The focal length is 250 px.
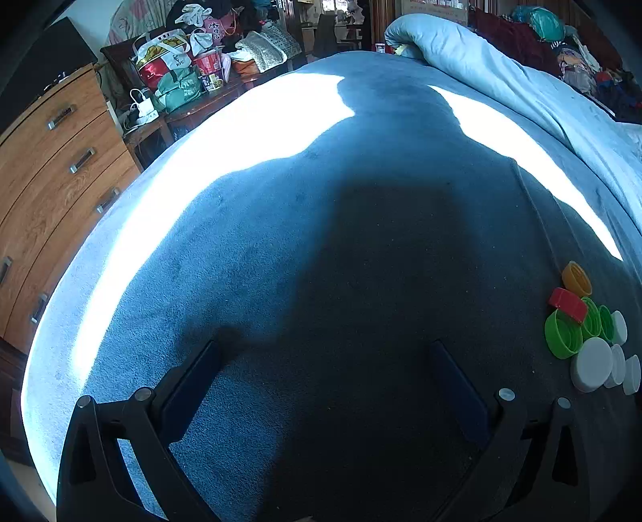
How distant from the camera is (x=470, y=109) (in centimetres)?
30.0

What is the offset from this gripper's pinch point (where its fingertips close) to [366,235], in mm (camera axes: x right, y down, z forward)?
(26, -55, 9)

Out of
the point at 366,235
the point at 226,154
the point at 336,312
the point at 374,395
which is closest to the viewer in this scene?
the point at 374,395

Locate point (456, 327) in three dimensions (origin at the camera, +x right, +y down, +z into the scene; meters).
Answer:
(0.065, 0.027, 0.104)

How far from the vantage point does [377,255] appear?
131 millimetres

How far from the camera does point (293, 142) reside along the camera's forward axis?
0.700 feet

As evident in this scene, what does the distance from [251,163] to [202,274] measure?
117mm

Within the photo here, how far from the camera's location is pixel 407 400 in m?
0.09

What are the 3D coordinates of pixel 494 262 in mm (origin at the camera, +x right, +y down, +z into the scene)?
(106, -6, 124)

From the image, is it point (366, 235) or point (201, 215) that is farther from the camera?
point (201, 215)

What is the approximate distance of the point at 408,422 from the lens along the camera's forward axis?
0.08 meters

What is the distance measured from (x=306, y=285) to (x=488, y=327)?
96 mm

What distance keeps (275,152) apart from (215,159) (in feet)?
0.21

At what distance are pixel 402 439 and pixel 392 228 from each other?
0.11m

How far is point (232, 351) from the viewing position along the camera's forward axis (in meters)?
0.10

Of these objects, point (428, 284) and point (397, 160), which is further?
point (397, 160)

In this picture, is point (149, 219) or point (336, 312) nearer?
point (336, 312)

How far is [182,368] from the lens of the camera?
0.250ft

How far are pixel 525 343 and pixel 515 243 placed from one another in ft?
0.25

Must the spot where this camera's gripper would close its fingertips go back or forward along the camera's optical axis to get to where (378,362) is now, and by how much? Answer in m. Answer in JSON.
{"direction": "back", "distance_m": 0.032}

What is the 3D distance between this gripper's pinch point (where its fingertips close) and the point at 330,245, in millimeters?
50

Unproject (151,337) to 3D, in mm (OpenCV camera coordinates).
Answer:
(-92, 36, 108)

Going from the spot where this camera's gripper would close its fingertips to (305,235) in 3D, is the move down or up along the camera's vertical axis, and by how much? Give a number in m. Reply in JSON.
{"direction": "up", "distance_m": 0.055}

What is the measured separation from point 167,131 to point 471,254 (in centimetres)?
112.2

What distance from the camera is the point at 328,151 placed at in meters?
0.20

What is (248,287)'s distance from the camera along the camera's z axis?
124 mm

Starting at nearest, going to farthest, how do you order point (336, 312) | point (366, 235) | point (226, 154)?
point (336, 312), point (366, 235), point (226, 154)
